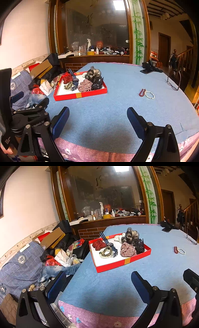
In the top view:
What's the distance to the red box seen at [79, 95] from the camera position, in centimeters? about 34.4 cm
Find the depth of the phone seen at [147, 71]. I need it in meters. about 0.595 m
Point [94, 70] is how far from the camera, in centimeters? about 42.3 cm
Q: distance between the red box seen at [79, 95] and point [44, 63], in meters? about 1.011 m
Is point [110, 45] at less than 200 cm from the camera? yes
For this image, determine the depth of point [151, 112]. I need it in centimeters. about 23.3 cm
